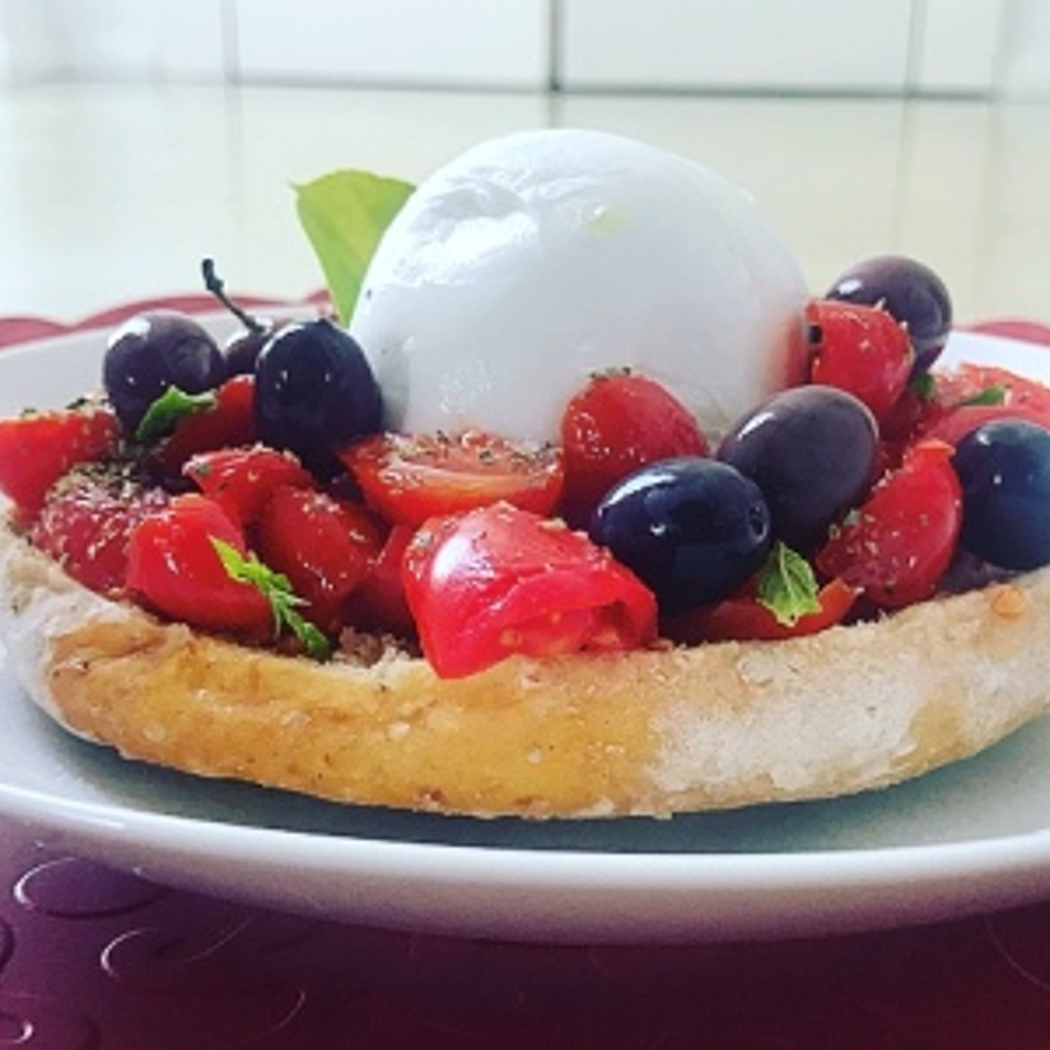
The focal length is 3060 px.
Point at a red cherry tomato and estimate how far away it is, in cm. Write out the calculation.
Location: (519, 593)
Opposite edges: (404, 579), (656, 607)
Size in pixels = √((656 − 404)² + (607 − 579)²) = 254 px
True size ≈ 2.5 cm
Distance from the camera = focal length × true size / size in pixels = 3060 × 2.5 / 254 = 30.1 cm
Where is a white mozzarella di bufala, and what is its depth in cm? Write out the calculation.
Location: (575, 288)
Opposite edges: (358, 302), (803, 278)
Size in pixels = √((803 − 358)² + (302 − 278)²) = 446 px
True size ≈ 5.3 cm
Distance from the camera = focal length × true size / size in pixels = 3060 × 5.3 / 446 = 36.4 cm
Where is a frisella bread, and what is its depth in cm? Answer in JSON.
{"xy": [554, 523], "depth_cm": 31.8}
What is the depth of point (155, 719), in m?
0.316
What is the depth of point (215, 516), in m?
0.329
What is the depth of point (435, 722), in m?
0.307
